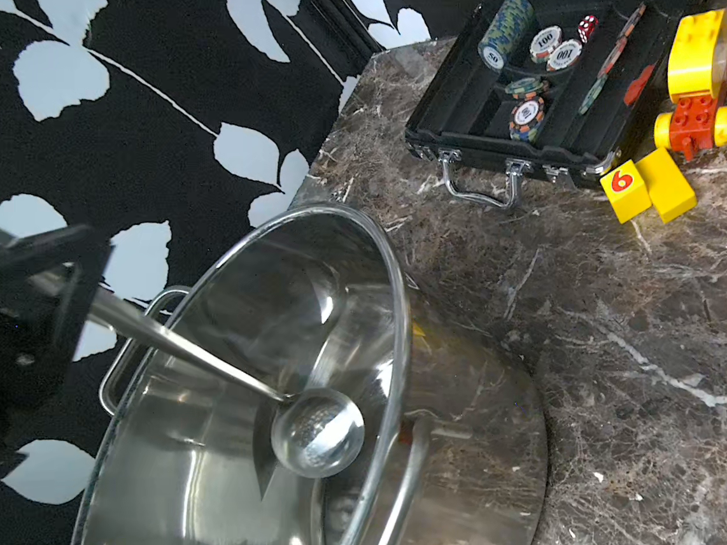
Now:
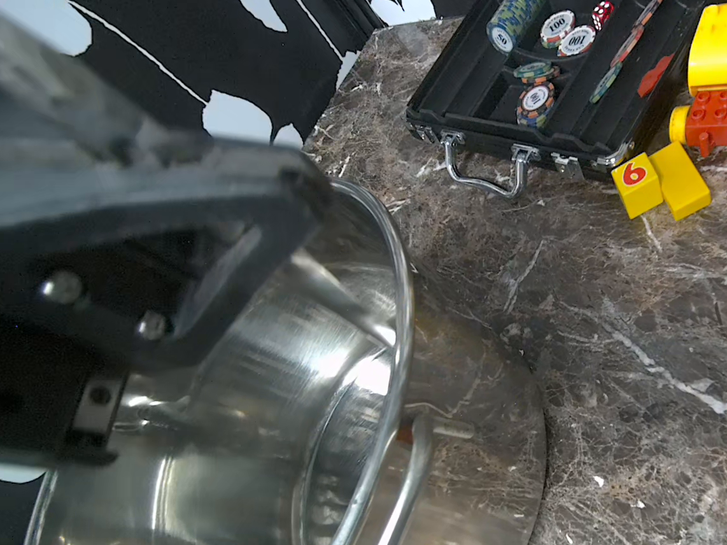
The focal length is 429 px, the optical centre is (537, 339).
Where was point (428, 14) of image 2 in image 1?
[423, 37]
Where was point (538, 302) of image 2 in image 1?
[536, 308]
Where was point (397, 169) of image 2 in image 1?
[399, 187]
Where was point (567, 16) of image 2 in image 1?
[554, 32]
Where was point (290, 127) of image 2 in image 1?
[296, 153]
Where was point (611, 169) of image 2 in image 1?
[600, 177]
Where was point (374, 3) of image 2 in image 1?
[372, 29]
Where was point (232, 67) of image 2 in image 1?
[240, 100]
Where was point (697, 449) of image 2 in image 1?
[690, 442]
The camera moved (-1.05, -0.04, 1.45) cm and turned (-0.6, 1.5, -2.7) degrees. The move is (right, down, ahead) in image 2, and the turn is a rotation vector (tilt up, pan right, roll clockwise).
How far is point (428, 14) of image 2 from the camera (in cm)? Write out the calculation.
Match in image 1: (423, 37)
Lens distortion: small, but non-square pixels can throw off triangulation
Depth by eye ~ 64.2 cm
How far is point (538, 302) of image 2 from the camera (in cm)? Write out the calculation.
Match in image 1: (536, 308)
Lens distortion: small
Corrected for the turn = (536, 308) rotated by (0.6, -1.5, 2.7) degrees = (526, 303)
Parallax in x = 526 - 538 = -12 px
Pixels from centre = 526 - 537 = -11 px
Depth = (focal length * move right - pixels from centre * move ahead) / parallax = (429 * (-1.05) - (-11) * 1.45) / (-12) = (-450.45 - (-15.95)) / (-12) = -434.5 / (-12) = 36.2 cm
